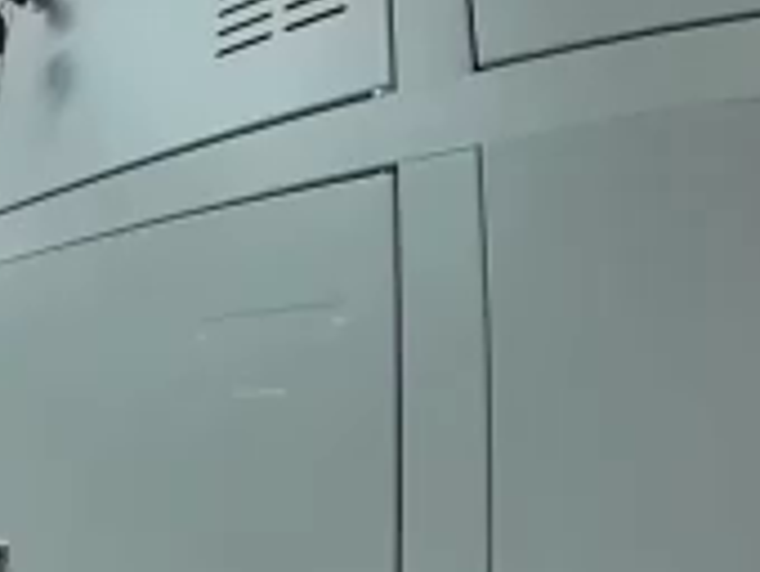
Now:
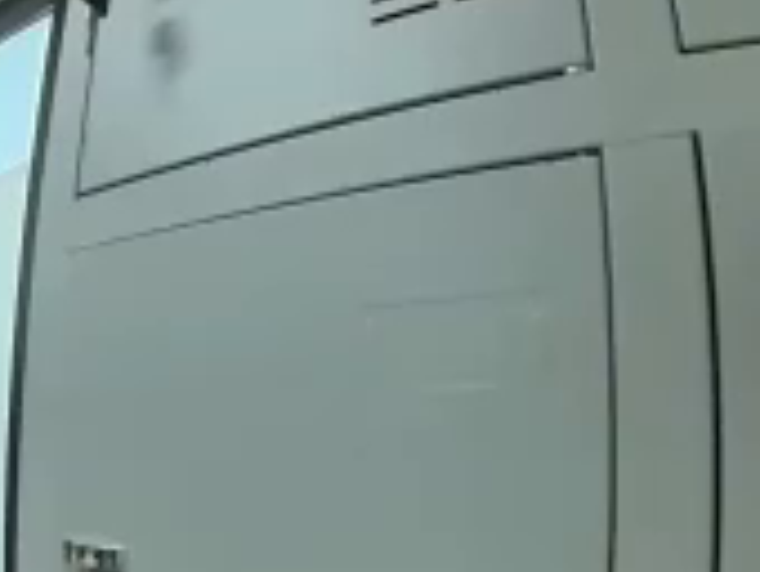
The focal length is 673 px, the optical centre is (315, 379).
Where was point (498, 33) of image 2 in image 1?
[319, 60]
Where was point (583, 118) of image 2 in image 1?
[385, 137]
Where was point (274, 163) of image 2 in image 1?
[132, 188]
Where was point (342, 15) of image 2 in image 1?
[192, 49]
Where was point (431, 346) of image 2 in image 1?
[247, 355]
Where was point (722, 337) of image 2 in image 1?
[496, 342]
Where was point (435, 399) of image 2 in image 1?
[250, 404]
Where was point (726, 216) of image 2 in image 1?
[505, 225]
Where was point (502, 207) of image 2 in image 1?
[311, 225]
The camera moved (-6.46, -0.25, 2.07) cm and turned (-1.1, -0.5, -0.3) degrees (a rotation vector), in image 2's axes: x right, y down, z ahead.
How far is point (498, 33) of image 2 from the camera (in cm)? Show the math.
Same point in image 1: (319, 60)
Lens distortion: too large to triangulate
Depth by eye ≈ 23.5 cm
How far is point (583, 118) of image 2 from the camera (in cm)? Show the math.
Same point in image 1: (385, 137)
Lens distortion: too large to triangulate
Depth by eye ≈ 21.6 cm
